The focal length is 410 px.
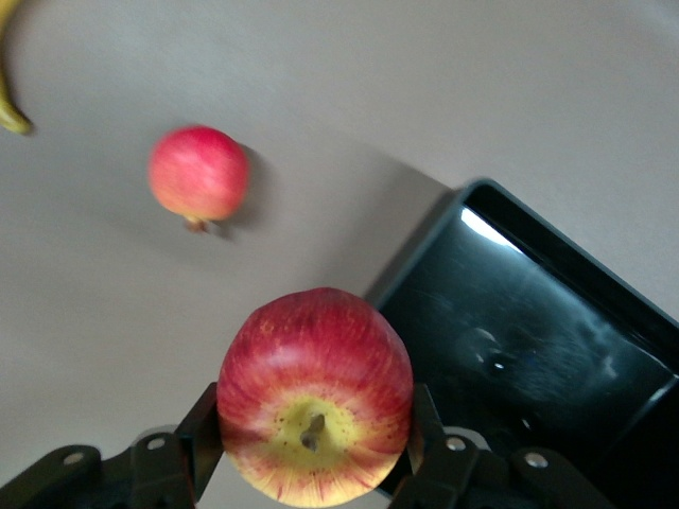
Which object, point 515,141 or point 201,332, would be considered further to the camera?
point 201,332

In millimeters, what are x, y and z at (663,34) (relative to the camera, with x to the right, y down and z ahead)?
(269, -188, 343)

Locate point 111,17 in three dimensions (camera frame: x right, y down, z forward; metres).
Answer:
(-0.203, -0.213, 0.359)

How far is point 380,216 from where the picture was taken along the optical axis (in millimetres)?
384

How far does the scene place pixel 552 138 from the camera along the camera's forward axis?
1.191ft

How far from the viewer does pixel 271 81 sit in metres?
0.363

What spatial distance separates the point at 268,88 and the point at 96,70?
0.520 ft

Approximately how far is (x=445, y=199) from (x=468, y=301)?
10.1 cm

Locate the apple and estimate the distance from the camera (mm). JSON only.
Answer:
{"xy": [315, 393], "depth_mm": 130}

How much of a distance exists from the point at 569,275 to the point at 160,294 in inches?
15.48

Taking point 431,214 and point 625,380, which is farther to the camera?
point 625,380

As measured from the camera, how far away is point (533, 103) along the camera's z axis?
0.358 m

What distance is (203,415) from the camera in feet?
0.427

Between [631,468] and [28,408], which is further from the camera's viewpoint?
[28,408]

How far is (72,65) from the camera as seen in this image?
368 millimetres

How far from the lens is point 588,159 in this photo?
0.366m

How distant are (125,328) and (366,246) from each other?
0.260 metres

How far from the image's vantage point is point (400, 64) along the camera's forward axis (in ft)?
1.168
